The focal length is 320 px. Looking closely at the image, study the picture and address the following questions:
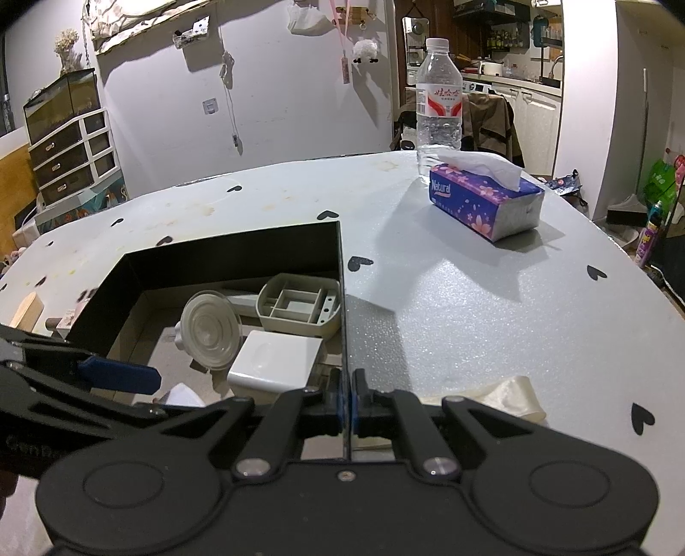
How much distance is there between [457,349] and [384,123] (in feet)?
3.484

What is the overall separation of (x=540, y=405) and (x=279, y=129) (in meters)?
1.145

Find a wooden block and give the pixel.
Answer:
(28, 312)

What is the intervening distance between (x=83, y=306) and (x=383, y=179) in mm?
458

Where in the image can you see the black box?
(343,278)

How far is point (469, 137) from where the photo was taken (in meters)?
0.967

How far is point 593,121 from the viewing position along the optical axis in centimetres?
102.7

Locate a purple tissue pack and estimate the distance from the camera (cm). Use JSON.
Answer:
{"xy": [484, 201], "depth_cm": 29.5}

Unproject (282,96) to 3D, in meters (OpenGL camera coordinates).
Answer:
(-0.235, 0.703, -0.939)

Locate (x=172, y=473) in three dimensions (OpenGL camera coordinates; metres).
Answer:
(-0.032, -0.032, -0.045)

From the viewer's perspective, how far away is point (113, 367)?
0.487 ft

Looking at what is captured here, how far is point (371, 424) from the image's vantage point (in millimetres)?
90

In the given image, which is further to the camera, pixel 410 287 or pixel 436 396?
pixel 410 287

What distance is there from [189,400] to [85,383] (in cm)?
7.0

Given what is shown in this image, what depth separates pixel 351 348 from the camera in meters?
0.221

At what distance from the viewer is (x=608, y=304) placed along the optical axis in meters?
0.225

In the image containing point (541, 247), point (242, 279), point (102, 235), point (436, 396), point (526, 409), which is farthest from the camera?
point (102, 235)

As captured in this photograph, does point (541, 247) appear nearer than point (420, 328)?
No

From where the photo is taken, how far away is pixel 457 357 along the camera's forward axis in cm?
20.7

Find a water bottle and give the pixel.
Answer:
(439,98)

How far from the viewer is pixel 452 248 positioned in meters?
0.309
